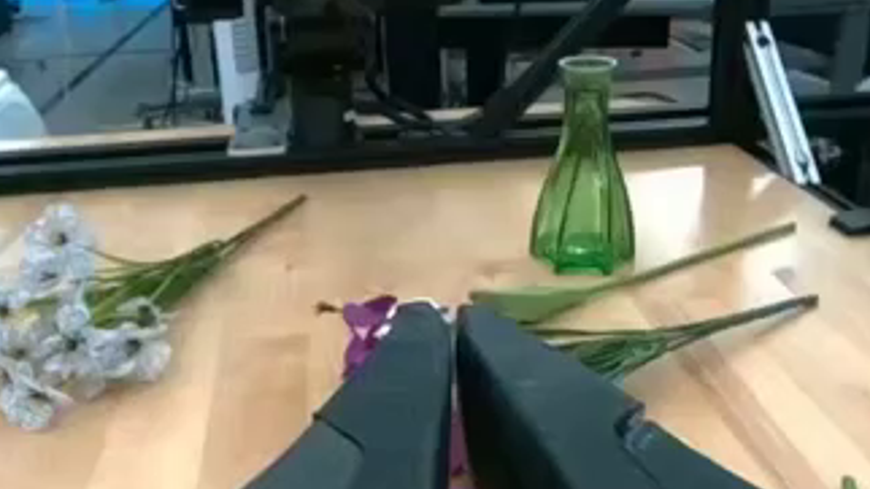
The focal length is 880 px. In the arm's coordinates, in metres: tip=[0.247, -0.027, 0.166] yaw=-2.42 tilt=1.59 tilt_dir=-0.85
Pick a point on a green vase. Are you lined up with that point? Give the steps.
Green vase: at (584, 222)
Spot straight below the gripper: below the picture
Gap right in the picture ≈ 0.112 m
Gap up in the picture ≈ 0.407 m
Picture right, in the arm's axes = (cos(yaw), sin(yaw)) = (cos(-2.42), sin(-2.42)) = (-0.751, -0.661)
Picture up, in the arm's axes = (-sin(yaw), cos(yaw)) = (0.661, -0.751)
Move = gap right × picture right + gap up × picture up = 0.112 × (-0.751, -0.661) + 0.407 × (0.661, -0.751) = (0.185, -0.380) m
Goal = tip + move = (0.247, -0.027) + (0.185, -0.380) = (0.432, -0.407) m
Distance to move = √(0.185² + (-0.380)²) = 0.423 m
Lined up (within 0.02 m)? 0.423 ≥ 0.02, so no
